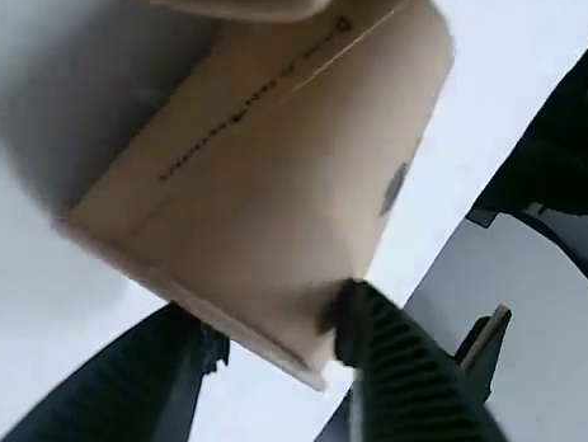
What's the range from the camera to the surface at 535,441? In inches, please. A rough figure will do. About 64 in.
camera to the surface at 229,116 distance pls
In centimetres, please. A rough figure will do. It's 13 cm away.
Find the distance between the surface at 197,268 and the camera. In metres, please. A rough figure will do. That's 0.11 m.
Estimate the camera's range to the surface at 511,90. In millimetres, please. It's roughly 403 mm from the lens.
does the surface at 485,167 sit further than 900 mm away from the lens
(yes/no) no
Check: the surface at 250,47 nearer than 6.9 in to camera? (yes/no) yes
